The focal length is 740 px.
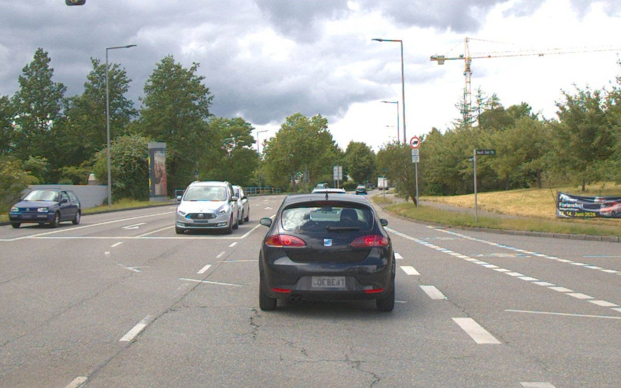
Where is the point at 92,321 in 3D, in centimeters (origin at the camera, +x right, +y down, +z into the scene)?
(-263, 146, 898)

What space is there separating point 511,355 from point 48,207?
23.9m

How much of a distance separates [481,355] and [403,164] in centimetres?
3299

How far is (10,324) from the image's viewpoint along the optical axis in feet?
28.7

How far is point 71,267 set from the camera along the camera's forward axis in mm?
14920

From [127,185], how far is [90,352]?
2323 inches

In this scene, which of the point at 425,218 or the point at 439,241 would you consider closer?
the point at 439,241

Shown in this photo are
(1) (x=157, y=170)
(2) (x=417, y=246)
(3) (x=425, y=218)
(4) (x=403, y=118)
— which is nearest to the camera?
(2) (x=417, y=246)

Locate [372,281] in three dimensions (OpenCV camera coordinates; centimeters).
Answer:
(70, 96, 856)

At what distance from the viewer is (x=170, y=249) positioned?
19.2m

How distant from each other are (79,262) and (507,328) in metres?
10.4

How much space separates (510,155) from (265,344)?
47347 mm

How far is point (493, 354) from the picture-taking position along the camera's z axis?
7192mm

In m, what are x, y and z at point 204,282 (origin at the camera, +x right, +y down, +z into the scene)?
(-1.77, 1.41, 12.52)

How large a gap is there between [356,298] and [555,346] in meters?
2.20

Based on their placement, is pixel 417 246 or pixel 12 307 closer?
pixel 12 307

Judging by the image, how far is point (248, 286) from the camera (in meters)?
11.9

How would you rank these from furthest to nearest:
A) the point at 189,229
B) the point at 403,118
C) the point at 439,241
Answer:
the point at 403,118 > the point at 189,229 > the point at 439,241

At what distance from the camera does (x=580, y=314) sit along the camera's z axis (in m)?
9.32

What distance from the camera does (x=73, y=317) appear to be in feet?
30.2

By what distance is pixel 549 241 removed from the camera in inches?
902

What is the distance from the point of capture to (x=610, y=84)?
119ft
